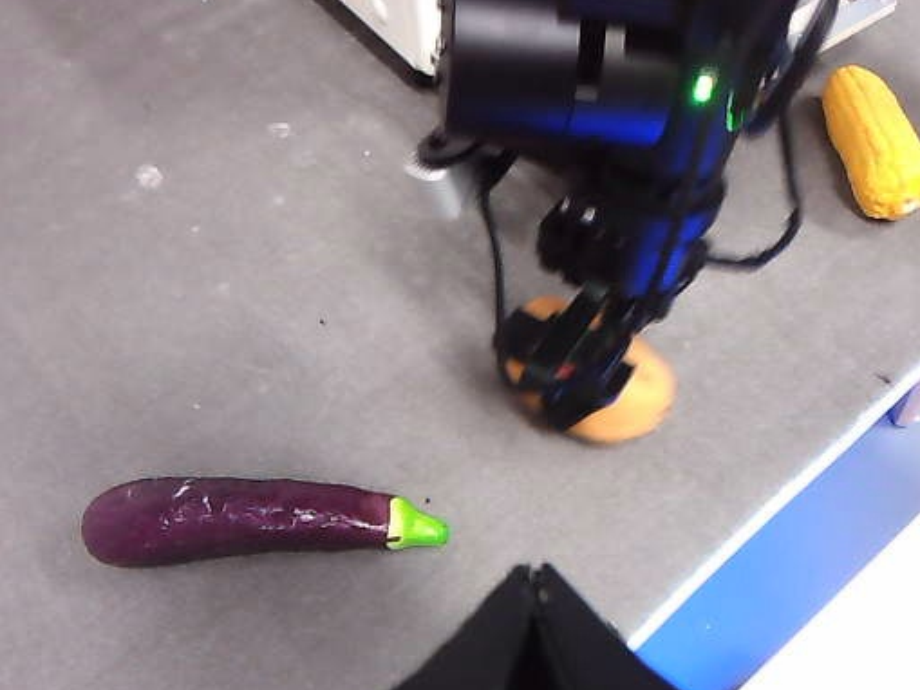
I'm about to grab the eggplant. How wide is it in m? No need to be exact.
0.03
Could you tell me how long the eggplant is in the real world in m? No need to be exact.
0.15
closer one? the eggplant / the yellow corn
eggplant
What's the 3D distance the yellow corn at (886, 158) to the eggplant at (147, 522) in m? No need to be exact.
0.46
